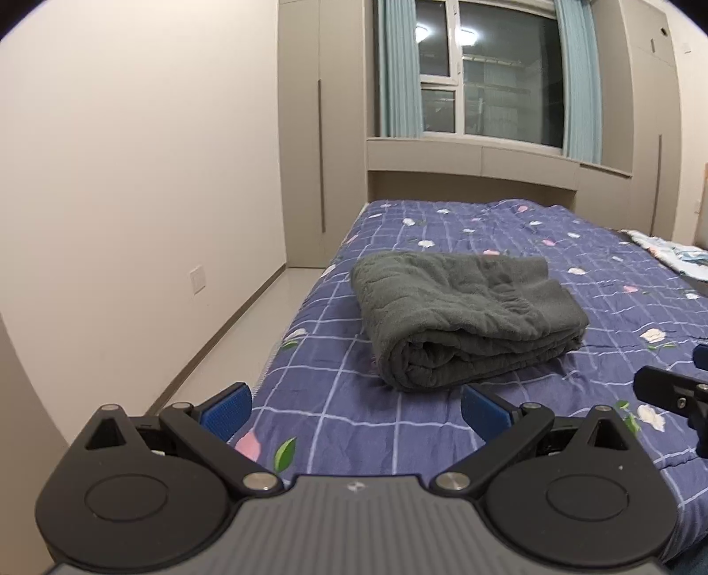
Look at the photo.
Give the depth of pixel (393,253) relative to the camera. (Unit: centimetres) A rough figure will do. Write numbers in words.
forty-two centimetres

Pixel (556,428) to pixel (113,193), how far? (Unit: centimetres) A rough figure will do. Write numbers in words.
one hundred nine centimetres

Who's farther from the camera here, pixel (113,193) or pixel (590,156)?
pixel (590,156)

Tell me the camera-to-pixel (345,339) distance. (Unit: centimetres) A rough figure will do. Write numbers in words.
forty-one centimetres

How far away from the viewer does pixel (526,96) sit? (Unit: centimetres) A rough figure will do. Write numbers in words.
two hundred five centimetres

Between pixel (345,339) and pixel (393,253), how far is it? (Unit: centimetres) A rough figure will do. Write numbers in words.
thirteen centimetres

